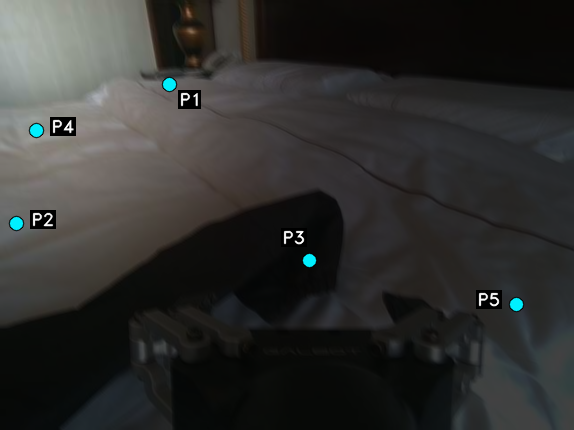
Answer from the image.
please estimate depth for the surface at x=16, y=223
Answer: 20.4 inches
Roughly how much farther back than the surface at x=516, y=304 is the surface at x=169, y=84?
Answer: 41.2 inches
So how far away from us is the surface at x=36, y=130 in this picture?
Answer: 39.8 inches
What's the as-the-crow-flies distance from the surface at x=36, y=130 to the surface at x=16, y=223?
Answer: 25.3 inches
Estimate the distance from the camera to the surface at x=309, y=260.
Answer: 14.2 inches
